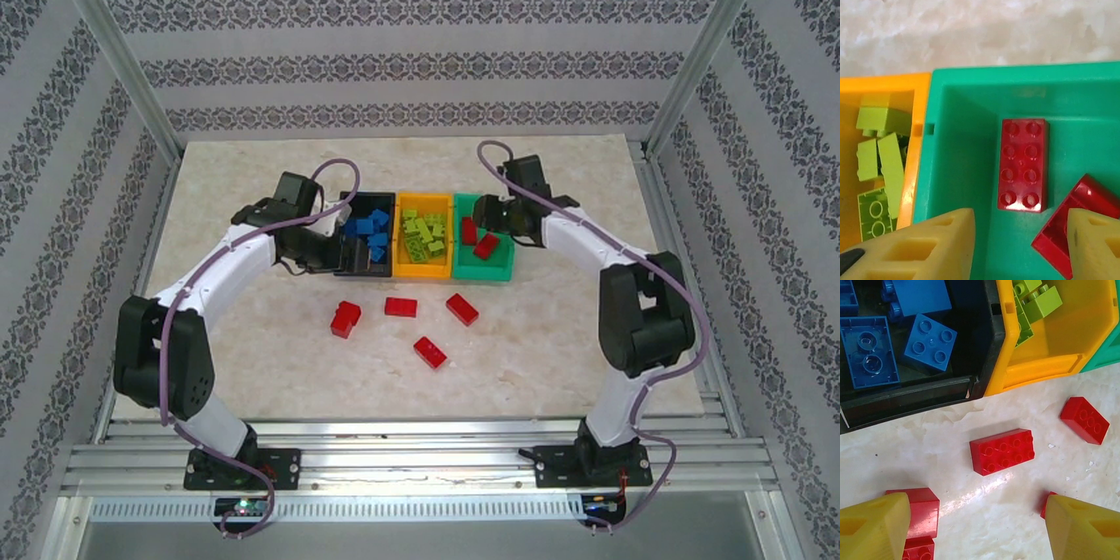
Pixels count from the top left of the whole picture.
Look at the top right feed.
Can you estimate how wide the flat red brick at pixel [1024, 164] actually is? I need it in centimeters.
=> 3.3 centimetres
How long is the flat red brick at pixel [1024, 164] in reality? I need it in centimeters.
=> 6.3 centimetres
what's the real distance the tilted red brick at pixel [1086, 202] to the flat red brick at pixel [1024, 164]
I need it in centimeters.
=> 4.7 centimetres
Give me the depth of the tilted red brick at pixel [1086, 202]. I need it in centimeters.
=> 16.1 centimetres
Need to know the nearer one: the green bin at pixel [1100, 92] or the flat red brick at pixel [1024, 164].
=> The green bin
